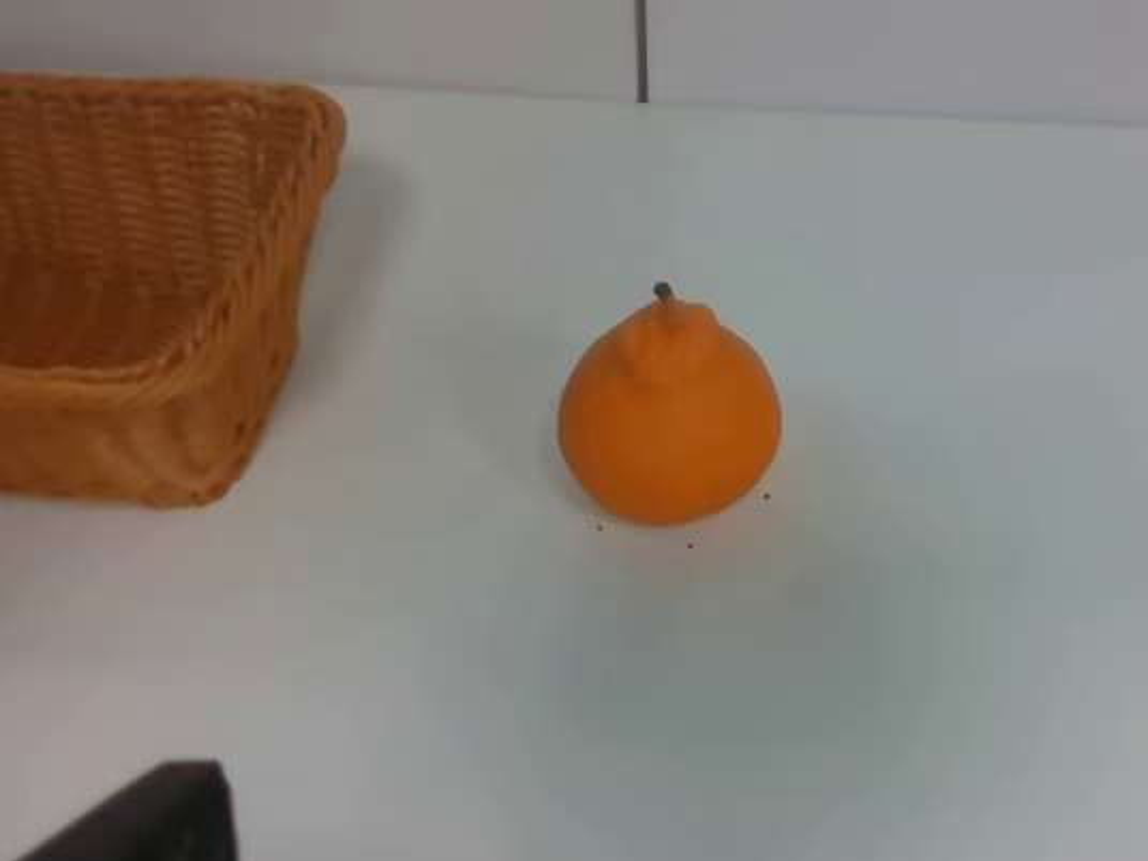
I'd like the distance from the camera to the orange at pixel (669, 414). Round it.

0.45 m

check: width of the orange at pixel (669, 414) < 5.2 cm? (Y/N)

N

